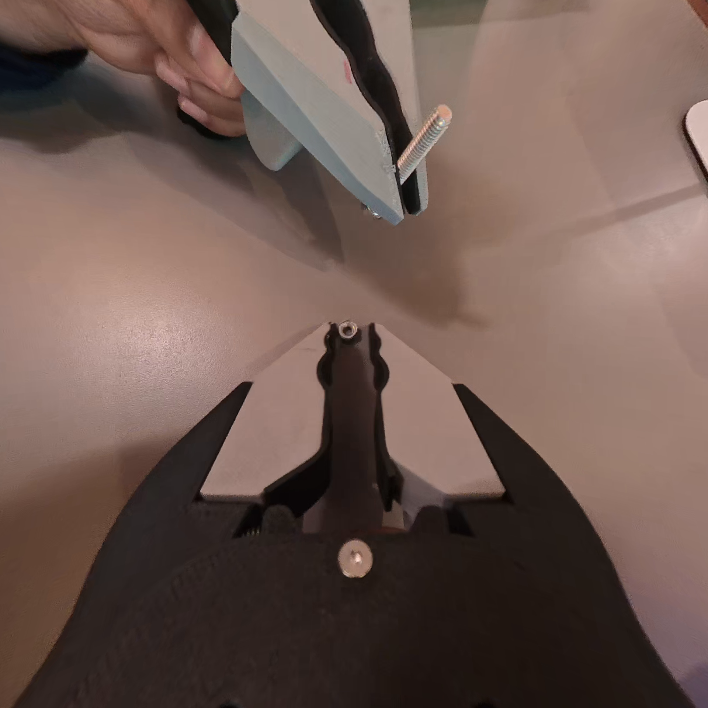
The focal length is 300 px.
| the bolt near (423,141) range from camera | 8 centimeters |
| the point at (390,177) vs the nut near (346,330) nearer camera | The point at (390,177) |
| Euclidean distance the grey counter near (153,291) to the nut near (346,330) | 10 centimeters |
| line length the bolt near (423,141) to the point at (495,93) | 19 centimeters |
